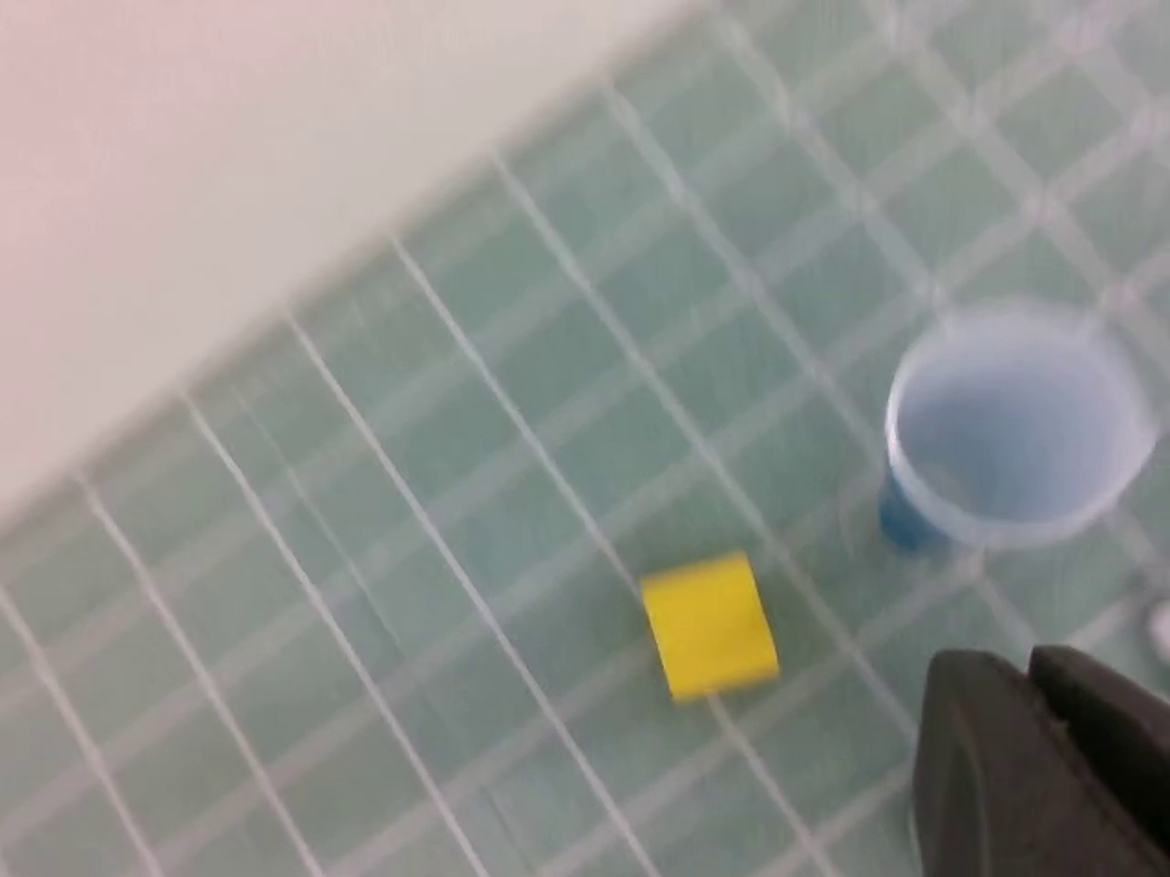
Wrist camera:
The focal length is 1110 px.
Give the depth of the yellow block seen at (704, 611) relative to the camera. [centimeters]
It's about 36.1 cm away.

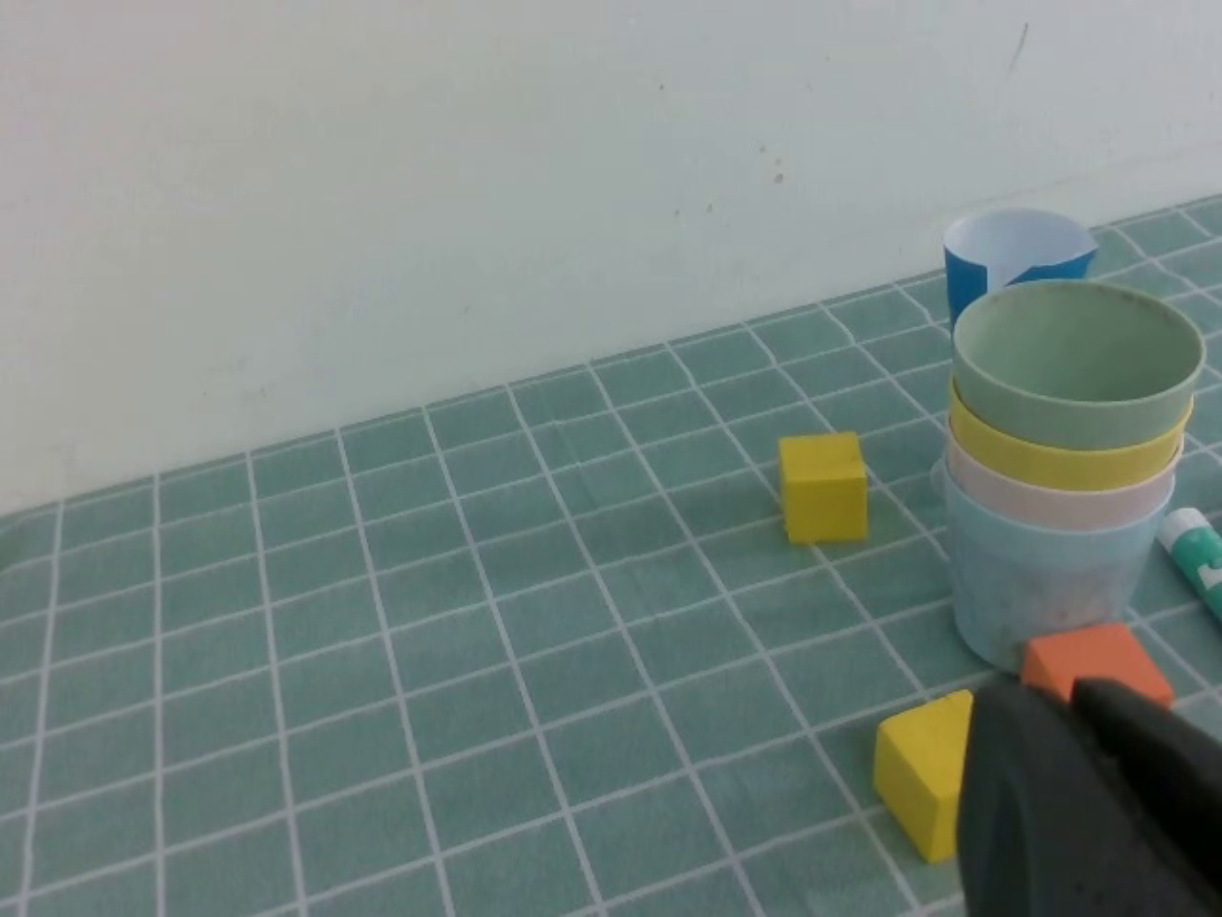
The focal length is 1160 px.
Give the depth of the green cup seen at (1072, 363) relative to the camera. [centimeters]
It's about 42.9 cm away.

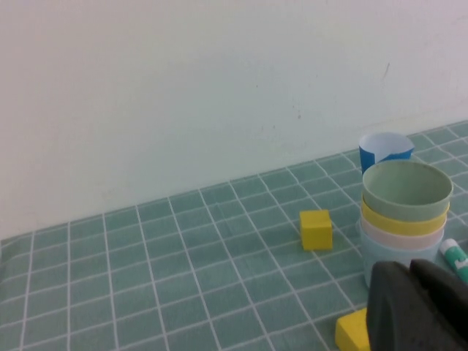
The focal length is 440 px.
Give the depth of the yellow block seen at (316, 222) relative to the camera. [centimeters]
It's about 54.4 cm away.

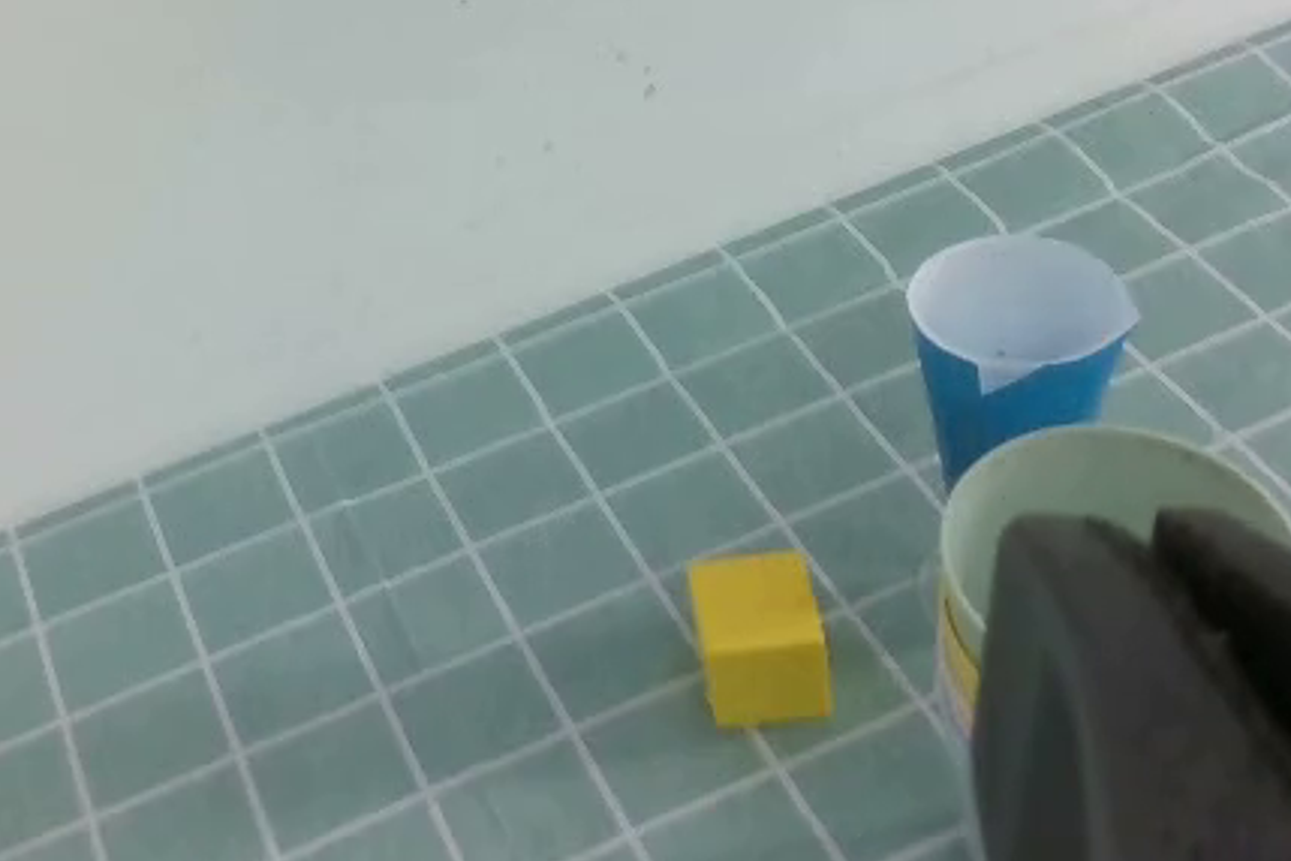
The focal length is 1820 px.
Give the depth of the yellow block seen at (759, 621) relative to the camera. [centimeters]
It's about 55.0 cm away.

